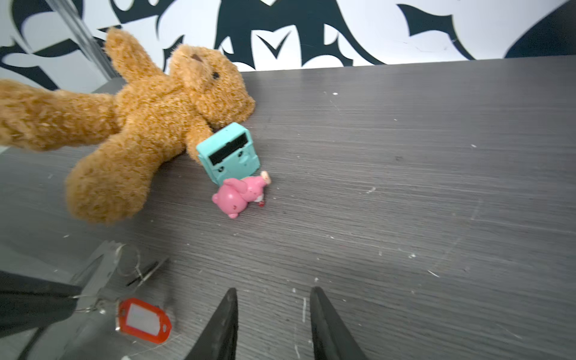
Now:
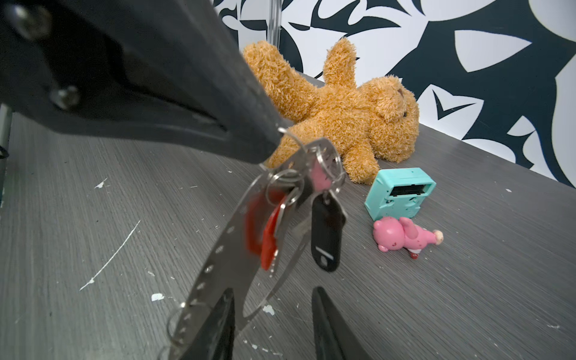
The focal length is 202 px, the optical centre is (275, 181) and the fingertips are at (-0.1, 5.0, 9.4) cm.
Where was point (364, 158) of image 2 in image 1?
[198, 138]
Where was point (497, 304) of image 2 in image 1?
[331, 201]
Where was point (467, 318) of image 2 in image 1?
[310, 229]
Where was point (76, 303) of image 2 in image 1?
out of view
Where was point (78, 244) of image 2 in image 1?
out of view
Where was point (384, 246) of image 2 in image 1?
[232, 213]
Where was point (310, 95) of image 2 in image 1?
[100, 107]
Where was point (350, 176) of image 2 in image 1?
[196, 161]
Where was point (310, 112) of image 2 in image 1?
[117, 124]
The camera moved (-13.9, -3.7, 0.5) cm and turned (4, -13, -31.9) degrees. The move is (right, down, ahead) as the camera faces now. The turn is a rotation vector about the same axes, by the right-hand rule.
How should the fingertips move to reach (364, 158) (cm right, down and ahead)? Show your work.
In image 1: (198, 138)
Lens distortion: small
With the camera's turn undone = (198, 138) rotated by (-4, 13, 31.9) degrees = (274, 133)
Parallax in x = 274 - 364 = -90 px
Pixels from centre = 274 - 275 = -1 px
Depth = (focal length * move right - pixels from centre * move ahead) / parallax = (202 * (-13.9) - (-1) * 0.5) / (-90) = (-2807.8 - (-0.5)) / (-90) = -2807.3 / (-90) = 31.2 cm
Right of the camera: about 13.8 cm
Down from the camera: about -3.3 cm
From the fingertips = (right, down, depth) - fingertips = (13.8, -3.3, 31.2) - (-0.1, 5.0, 9.4) = (13.9, -8.3, 21.8) cm
If I closed now, would that point be between the fingertips? no
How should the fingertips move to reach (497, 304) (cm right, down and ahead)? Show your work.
In image 1: (331, 201)
Lens distortion: small
With the camera's turn undone = (331, 201) rotated by (-4, 13, 31.9) degrees = (357, 260)
Parallax in x = 357 - 497 = -140 px
Pixels from centre = 357 - 275 = 82 px
Depth = (focal length * move right - pixels from centre * move ahead) / parallax = (202 * (-13.9) - 82 * 0.5) / (-140) = (-2807.8 - 41) / (-140) = -2848.8 / (-140) = 20.3 cm
Right of the camera: about 22.4 cm
Down from the camera: about 11.5 cm
From the fingertips = (right, down, depth) - fingertips = (22.4, 11.5, 20.3) - (-0.1, 5.0, 9.4) = (22.5, 6.5, 10.9) cm
If I closed now, would that point be between the fingertips? no
